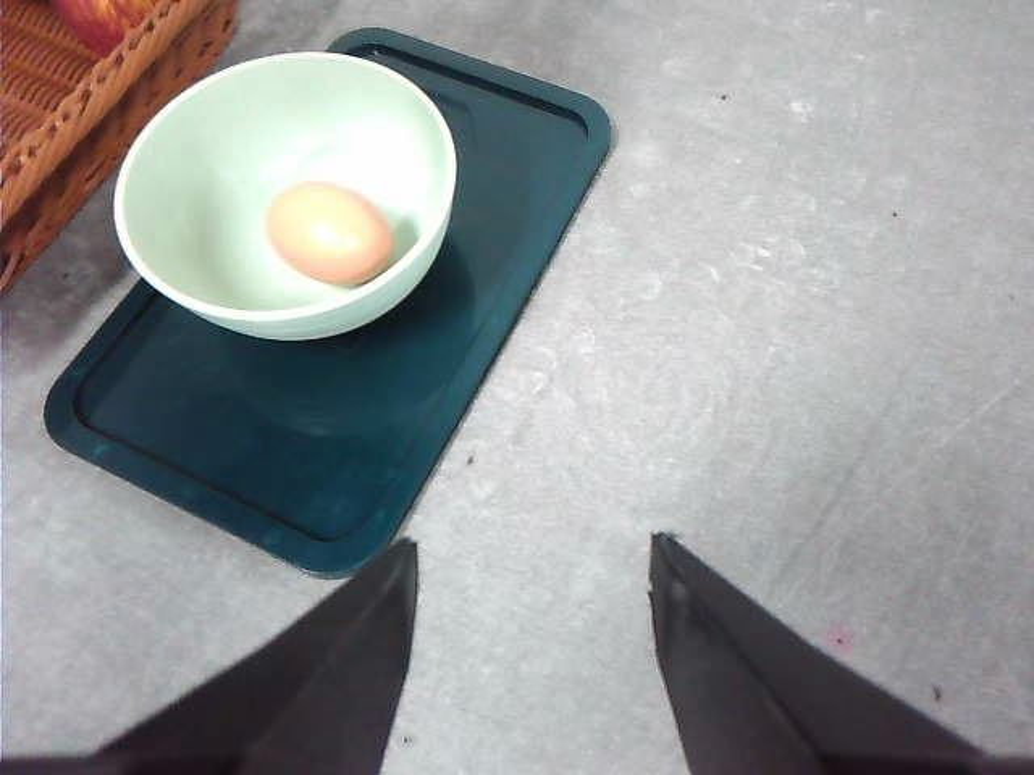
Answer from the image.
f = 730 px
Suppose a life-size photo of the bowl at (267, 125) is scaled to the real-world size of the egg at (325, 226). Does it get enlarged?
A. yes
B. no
B
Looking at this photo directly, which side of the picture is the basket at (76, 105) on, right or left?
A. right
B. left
B
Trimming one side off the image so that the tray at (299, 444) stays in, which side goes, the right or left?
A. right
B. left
A
